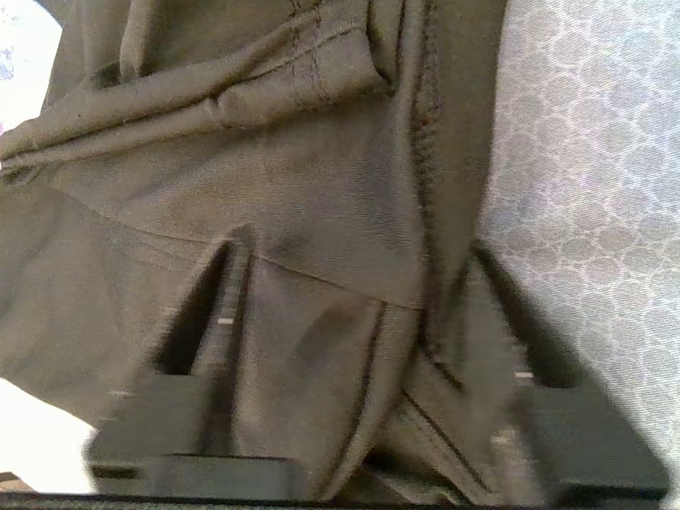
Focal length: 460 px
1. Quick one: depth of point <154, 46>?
About 6.0 in
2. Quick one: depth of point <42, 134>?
About 7.2 in
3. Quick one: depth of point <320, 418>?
About 5.6 in
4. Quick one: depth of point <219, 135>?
About 6.2 in
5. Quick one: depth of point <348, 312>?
About 5.4 in
